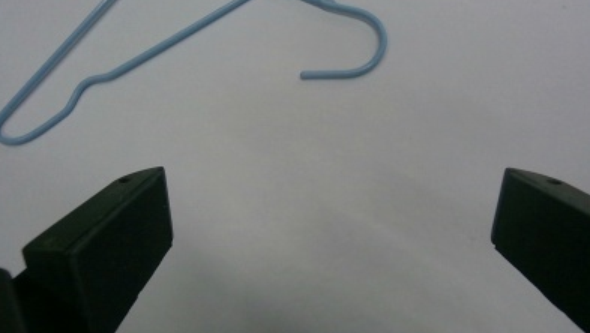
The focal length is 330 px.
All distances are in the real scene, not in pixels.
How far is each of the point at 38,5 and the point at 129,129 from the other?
146 millimetres

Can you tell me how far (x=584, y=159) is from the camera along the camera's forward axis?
16.9 cm

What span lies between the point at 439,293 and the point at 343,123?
0.104 meters

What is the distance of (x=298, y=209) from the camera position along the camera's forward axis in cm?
18.4

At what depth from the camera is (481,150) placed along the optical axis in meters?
0.178

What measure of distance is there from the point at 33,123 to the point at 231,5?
16.1 cm

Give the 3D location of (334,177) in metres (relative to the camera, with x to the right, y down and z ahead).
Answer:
(0.022, 0.006, 0.186)

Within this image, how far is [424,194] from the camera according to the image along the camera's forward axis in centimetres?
17.6

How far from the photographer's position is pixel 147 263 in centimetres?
8.0

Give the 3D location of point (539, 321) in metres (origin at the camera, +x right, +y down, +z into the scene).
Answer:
(0.116, 0.074, 0.152)

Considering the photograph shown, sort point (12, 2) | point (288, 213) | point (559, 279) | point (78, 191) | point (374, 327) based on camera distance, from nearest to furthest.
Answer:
1. point (559, 279)
2. point (374, 327)
3. point (288, 213)
4. point (78, 191)
5. point (12, 2)

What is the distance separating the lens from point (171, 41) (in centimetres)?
22.9

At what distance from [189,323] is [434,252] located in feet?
0.442

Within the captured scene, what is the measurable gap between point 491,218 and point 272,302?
0.123 m

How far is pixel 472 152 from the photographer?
178mm

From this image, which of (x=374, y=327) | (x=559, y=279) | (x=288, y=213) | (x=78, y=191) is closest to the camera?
(x=559, y=279)

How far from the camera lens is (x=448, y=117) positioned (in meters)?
0.186

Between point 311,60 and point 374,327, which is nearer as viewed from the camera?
point 374,327

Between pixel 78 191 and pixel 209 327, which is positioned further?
pixel 78 191

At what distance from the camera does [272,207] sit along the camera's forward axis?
0.612 feet

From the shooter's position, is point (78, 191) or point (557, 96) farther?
point (78, 191)

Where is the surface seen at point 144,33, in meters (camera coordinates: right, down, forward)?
(-0.108, -0.096, 0.235)

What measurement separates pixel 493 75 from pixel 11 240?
310 mm
